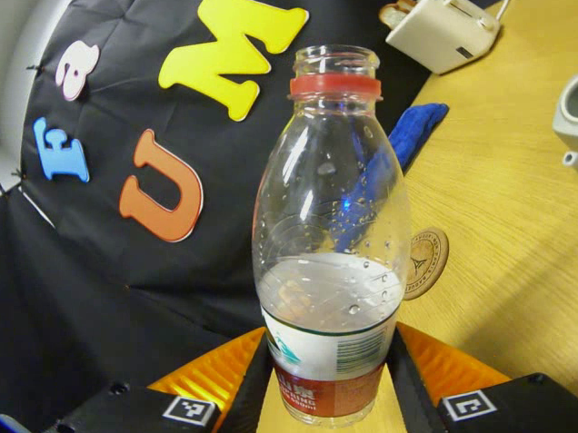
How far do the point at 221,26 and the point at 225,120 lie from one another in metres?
0.27

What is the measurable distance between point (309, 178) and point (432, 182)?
1.056 feet

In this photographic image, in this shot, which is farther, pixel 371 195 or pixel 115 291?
pixel 115 291

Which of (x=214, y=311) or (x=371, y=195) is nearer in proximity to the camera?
(x=371, y=195)

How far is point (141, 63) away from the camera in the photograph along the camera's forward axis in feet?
1.94

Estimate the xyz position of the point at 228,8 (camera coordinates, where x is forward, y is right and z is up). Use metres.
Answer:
(0.507, -0.169, 0.548)

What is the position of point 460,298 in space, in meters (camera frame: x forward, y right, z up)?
(0.201, 0.138, -0.079)

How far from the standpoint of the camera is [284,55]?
1.771 feet

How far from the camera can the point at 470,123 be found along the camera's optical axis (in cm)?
32.4

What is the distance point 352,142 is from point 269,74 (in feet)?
1.88

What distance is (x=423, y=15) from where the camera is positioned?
1.070 feet

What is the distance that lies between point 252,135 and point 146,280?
1.884ft

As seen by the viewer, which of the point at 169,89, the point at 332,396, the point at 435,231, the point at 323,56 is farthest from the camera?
the point at 169,89

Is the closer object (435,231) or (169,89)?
(435,231)

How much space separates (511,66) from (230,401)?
0.48m

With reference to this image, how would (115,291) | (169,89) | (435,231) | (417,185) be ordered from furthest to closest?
1. (115,291)
2. (169,89)
3. (417,185)
4. (435,231)

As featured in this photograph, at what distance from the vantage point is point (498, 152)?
0.791 ft

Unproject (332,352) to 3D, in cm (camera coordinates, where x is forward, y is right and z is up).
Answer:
(9.7, 1.4, -5.8)

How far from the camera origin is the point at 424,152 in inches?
16.59

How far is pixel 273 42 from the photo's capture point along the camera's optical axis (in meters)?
0.53

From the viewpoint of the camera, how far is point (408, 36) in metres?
0.40

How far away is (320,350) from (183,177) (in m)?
0.66

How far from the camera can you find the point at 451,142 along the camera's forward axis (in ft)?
1.16
